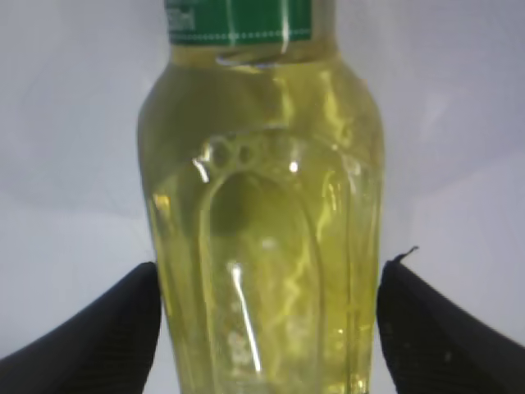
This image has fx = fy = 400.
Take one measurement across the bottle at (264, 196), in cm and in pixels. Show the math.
True size ≈ 8.6 cm
Opposite edges: (145, 196), (381, 196)
Apparent size = 381 - 145 = 236 px
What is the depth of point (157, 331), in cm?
11.7
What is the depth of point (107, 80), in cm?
13.9
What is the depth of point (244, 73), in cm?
13.1
